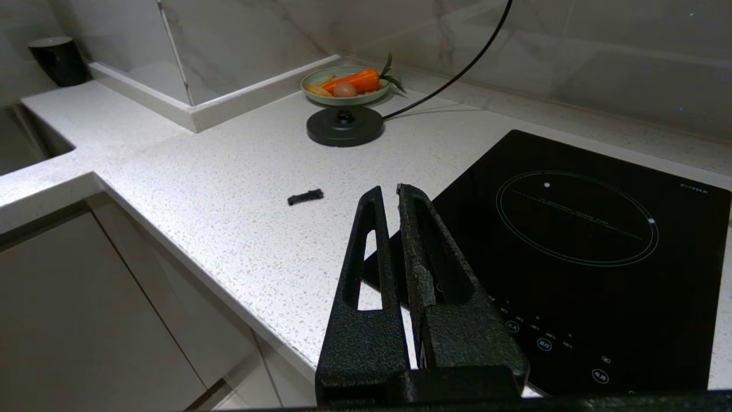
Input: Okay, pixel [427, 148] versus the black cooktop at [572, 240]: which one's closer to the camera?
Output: the black cooktop at [572, 240]
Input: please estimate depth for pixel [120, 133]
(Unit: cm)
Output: approx. 69.4 cm
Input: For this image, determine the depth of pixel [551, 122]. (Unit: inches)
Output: approx. 25.6 in
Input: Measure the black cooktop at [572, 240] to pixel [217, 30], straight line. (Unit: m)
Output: approx. 0.656 m
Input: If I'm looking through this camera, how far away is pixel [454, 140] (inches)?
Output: approx. 25.0 in
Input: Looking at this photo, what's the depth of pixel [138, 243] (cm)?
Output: approx. 71.6 cm
